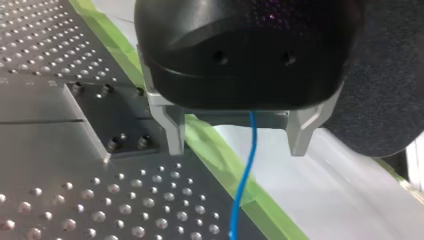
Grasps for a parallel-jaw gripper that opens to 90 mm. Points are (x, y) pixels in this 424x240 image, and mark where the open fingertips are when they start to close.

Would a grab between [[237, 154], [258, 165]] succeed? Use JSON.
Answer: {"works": true}

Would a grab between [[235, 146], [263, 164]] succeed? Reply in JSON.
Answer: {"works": true}

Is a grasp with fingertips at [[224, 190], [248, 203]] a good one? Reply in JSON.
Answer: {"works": true}

